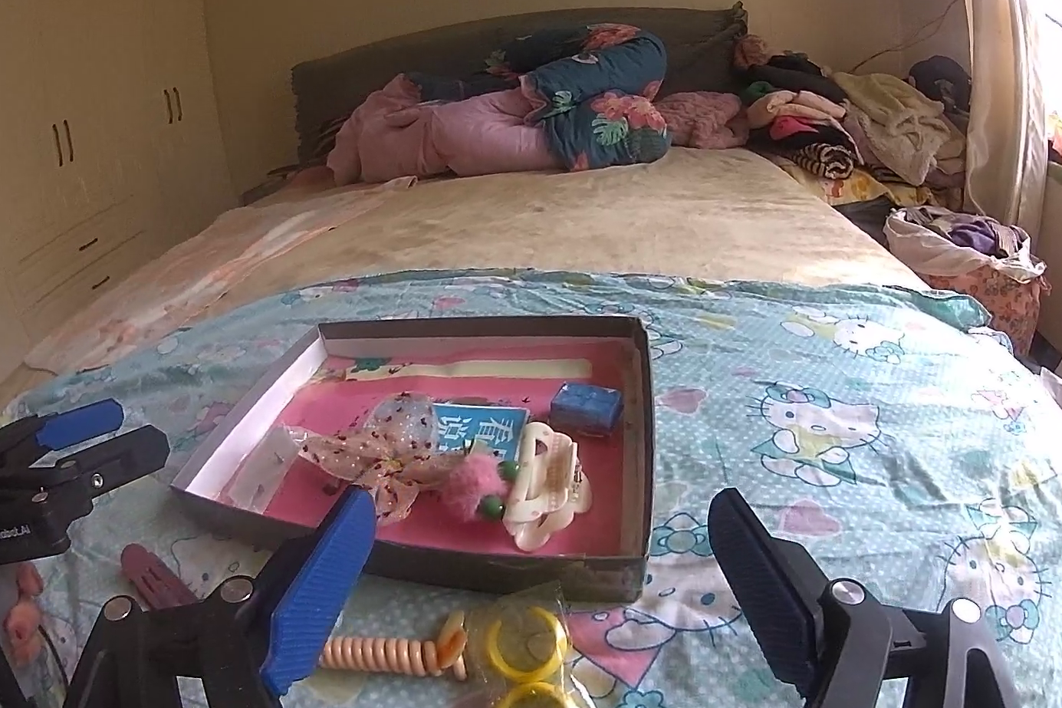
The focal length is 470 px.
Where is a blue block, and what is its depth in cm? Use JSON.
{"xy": [586, 409], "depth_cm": 29.6}
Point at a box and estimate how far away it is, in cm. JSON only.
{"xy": [339, 365], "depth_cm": 42.1}
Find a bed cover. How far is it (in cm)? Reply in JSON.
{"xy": [892, 441], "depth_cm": 26.3}
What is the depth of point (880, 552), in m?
0.19
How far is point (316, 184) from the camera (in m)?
1.62
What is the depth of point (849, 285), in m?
0.45
